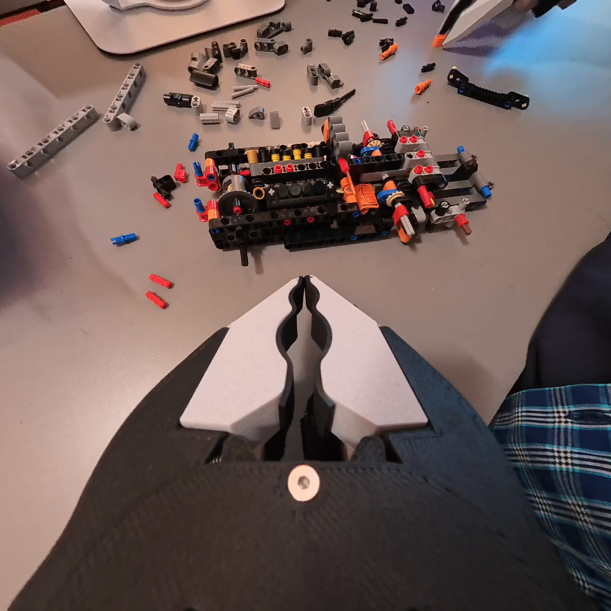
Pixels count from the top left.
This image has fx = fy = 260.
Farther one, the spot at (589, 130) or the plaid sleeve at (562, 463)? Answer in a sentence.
The more distant is the spot at (589, 130).
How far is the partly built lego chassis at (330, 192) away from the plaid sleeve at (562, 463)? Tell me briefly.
roughly 0.193 m
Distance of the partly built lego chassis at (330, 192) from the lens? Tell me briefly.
About 0.175 m from the camera.
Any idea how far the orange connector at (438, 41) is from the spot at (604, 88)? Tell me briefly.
About 0.192 m.
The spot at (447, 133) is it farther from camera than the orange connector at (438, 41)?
No.
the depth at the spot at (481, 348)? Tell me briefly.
Somewhere near 0.174 m.
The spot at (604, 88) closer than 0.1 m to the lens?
No.
